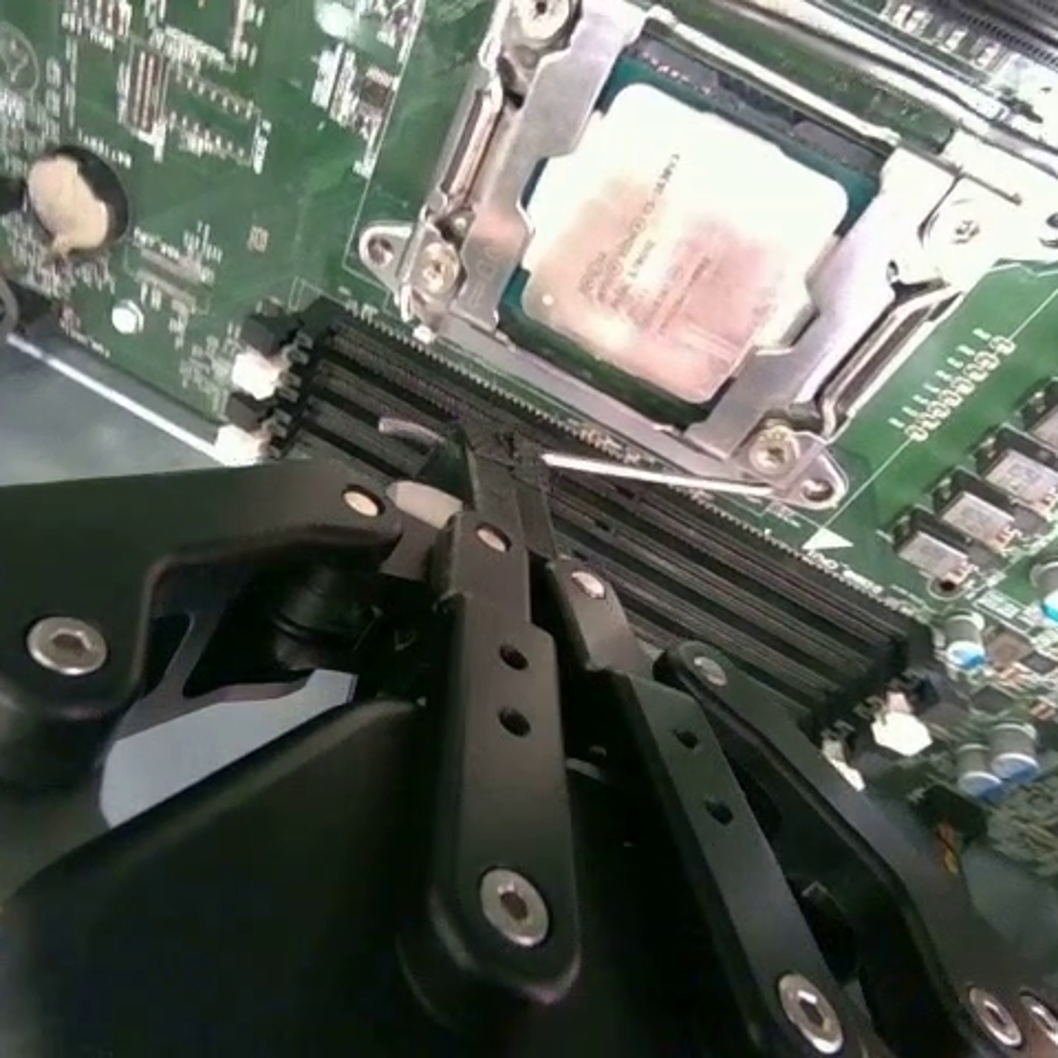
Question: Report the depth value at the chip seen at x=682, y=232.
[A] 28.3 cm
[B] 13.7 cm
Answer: [B]

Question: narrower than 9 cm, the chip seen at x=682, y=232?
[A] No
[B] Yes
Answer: [B]

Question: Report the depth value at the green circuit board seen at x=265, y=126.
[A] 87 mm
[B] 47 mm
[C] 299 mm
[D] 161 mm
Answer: [D]

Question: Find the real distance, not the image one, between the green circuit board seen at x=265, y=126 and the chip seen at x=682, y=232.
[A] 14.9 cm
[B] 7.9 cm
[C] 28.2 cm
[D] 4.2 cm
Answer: [B]

